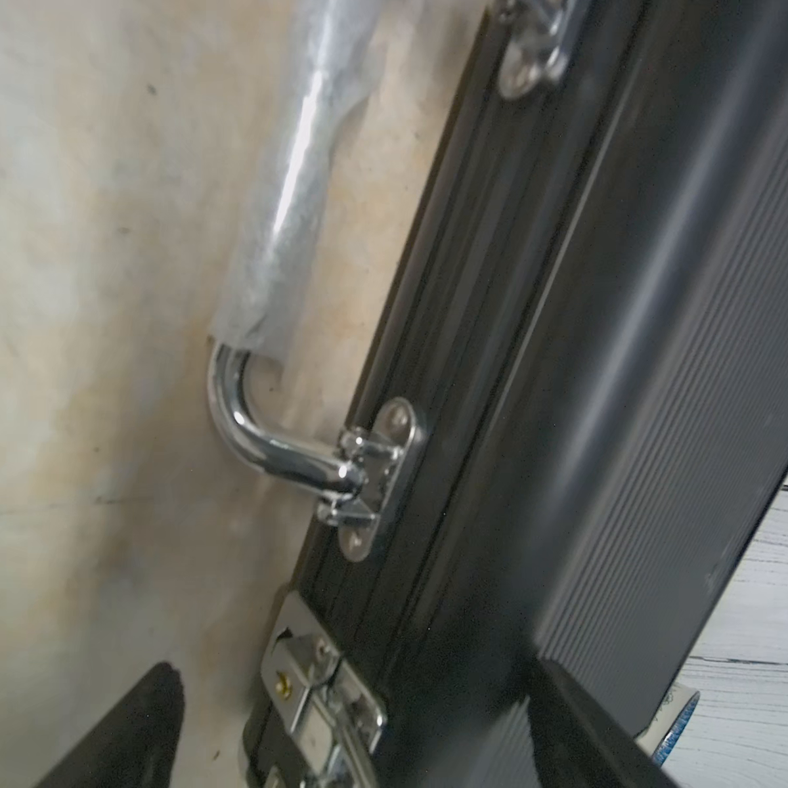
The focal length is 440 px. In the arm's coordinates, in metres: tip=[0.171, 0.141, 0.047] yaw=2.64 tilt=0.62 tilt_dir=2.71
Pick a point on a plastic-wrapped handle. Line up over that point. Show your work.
Plastic-wrapped handle: pixel (273, 436)
Going straight down, the gripper lands at: (350, 657)
Error right in the image ≈ -0.004 m
Error up in the image ≈ 0.042 m
Image right, in the arm's axes = (cos(yaw), sin(yaw)) = (cos(2.64), sin(2.64)) = (-0.877, 0.481)
Image up, in the arm's axes = (-sin(yaw), cos(yaw)) = (-0.481, -0.877)
Move = error right × image right + error up × image up = -0.004 × (-0.877, 0.481) + 0.042 × (-0.481, -0.877) = (-0.017, -0.039) m
Target = tip + move = (0.171, 0.141) + (-0.017, -0.039) = (0.154, 0.102) m
Distance to move = √((-0.017)² + (-0.039)²) = 0.043 m
Already lined up (within 0.02 m)? 0.043 ≥ 0.02, so no
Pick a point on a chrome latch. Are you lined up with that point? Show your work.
Chrome latch: pixel (320, 696)
Going straight down, the gripper lands at: (350, 657)
Error right in the image ≈ -0.006 m
Error up in the image ≈ -0.011 m
Image right, in the arm's axes = (cos(yaw), sin(yaw)) = (cos(2.64), sin(2.64)) = (-0.877, 0.481)
Image up, in the arm's axes = (-sin(yaw), cos(yaw)) = (-0.481, -0.877)
Move = error right × image right + error up × image up = -0.006 × (-0.877, 0.481) + (-0.011) × (-0.481, -0.877) = (0.011, 0.007) m
Target = tip + move = (0.171, 0.141) + (0.011, 0.007) = (0.182, 0.148) m
Distance to move = √(0.011² + 0.007²) = 0.013 m
Lined up (within 0.02 m)? 0.013 < 0.02, so yes
